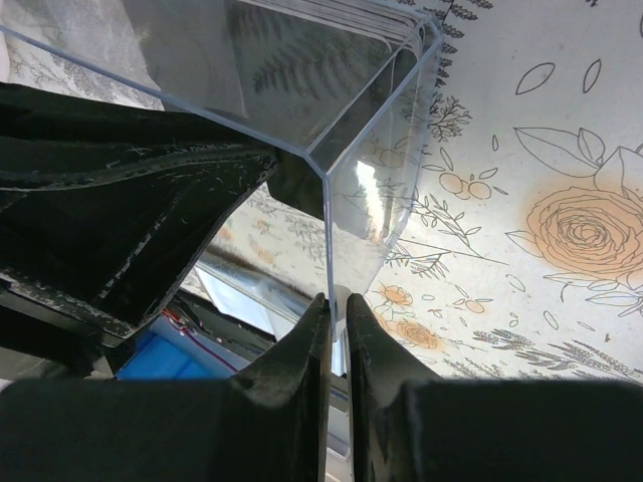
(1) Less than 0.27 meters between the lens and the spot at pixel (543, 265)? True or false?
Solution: true
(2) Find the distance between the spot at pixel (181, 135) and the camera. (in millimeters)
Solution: 145
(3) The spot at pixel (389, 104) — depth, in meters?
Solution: 0.120
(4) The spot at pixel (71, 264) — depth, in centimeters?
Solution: 13.1
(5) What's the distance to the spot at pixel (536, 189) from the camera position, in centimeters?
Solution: 13.7
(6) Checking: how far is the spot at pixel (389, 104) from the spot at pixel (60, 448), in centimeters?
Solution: 10.9
